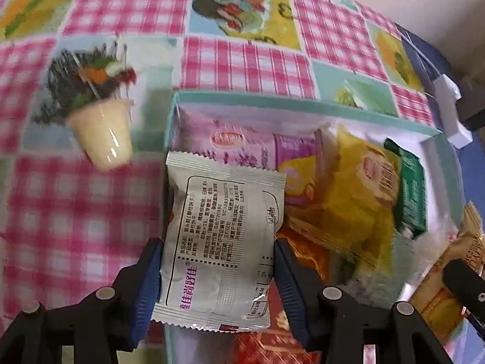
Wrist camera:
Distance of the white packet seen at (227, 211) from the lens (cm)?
Estimated at 11 cm.

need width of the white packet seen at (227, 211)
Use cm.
I'd say 5 cm.

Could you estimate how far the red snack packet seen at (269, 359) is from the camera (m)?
Somewhere near 0.11 m.

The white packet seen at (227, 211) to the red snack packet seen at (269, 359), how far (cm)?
Roughly 8 cm in a straight line.

